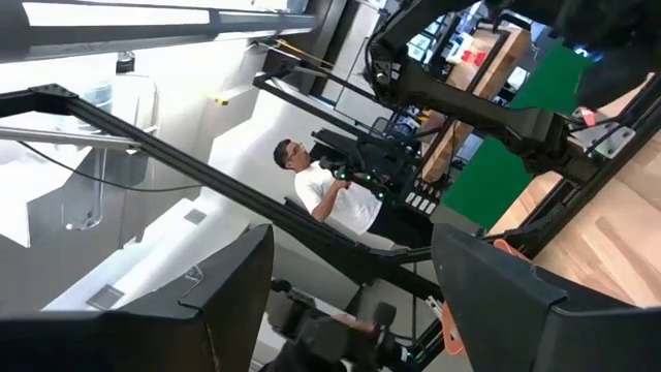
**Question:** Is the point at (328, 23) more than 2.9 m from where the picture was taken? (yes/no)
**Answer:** Yes.

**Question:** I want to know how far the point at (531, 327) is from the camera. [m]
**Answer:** The point at (531, 327) sits about 0.06 m away.

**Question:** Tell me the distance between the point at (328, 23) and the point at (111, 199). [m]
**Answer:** About 3.50 m apart.

